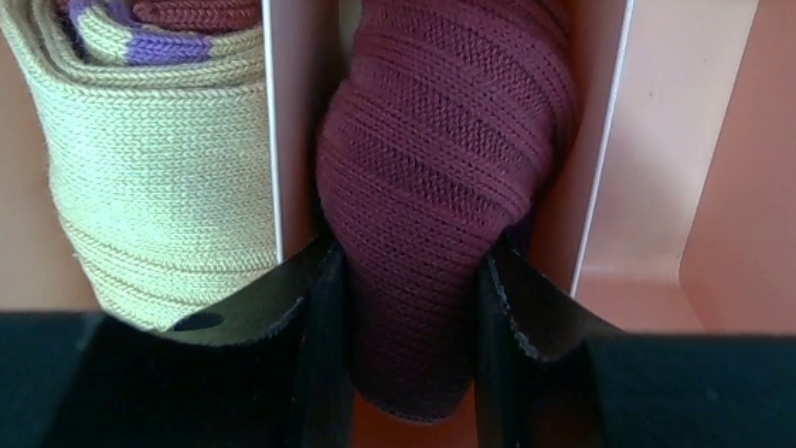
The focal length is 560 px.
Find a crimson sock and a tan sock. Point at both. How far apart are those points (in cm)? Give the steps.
Crimson sock: at (446, 153), depth ≈ 10.4 cm
Tan sock: at (150, 153), depth ≈ 10.0 cm
Gap across the image ≈ 5.4 cm
Depth gap = 10.4 - 10.0 = 0.4 cm
Total distance = √(gap across the image² + depth gap²) = √(5.4² + 0.4²) = 5.4 cm
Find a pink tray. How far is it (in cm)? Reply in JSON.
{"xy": [730, 109], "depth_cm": 16.5}
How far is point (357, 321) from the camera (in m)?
0.117
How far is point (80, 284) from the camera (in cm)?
13.2
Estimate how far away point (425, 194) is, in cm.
10.5
